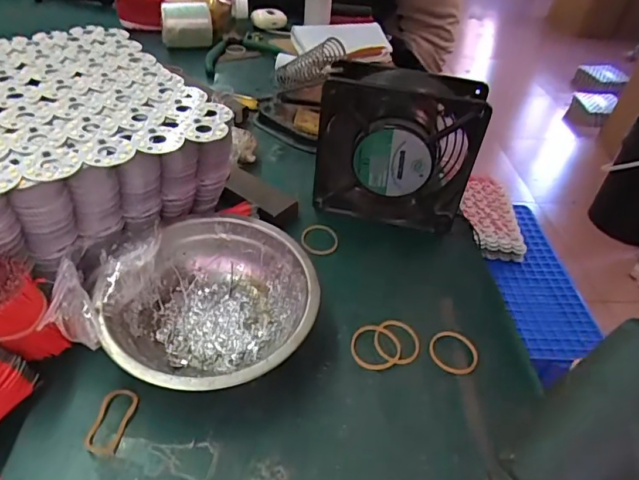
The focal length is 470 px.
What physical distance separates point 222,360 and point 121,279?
7.8 centimetres

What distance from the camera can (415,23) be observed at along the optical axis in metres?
1.053

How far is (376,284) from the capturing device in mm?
362

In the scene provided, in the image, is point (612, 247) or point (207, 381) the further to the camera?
point (612, 247)

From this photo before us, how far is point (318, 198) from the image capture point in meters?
0.406

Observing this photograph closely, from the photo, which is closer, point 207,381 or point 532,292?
point 207,381

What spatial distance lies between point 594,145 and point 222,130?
2196 mm

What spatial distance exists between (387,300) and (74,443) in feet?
0.706

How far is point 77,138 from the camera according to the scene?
0.935ft

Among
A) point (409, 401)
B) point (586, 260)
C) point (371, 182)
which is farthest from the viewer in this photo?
point (586, 260)

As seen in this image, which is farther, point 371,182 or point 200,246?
point 371,182

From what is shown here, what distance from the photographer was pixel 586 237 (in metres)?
1.726

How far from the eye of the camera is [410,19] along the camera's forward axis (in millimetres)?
1022

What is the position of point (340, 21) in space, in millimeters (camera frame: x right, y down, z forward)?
(32, -341, 735)

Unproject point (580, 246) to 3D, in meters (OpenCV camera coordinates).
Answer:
(0.941, 0.022, 1.695)

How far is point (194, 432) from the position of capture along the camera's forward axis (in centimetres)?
25.6

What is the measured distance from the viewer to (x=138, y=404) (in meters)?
0.265

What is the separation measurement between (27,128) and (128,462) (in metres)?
0.204

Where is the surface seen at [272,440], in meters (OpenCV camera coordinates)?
(-0.025, 0.109, 0.257)

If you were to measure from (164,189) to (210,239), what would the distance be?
52mm

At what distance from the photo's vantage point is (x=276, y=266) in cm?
32.4

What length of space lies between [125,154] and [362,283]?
188mm

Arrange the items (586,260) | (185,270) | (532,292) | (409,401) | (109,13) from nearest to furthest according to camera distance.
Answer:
1. (409,401)
2. (185,270)
3. (109,13)
4. (532,292)
5. (586,260)
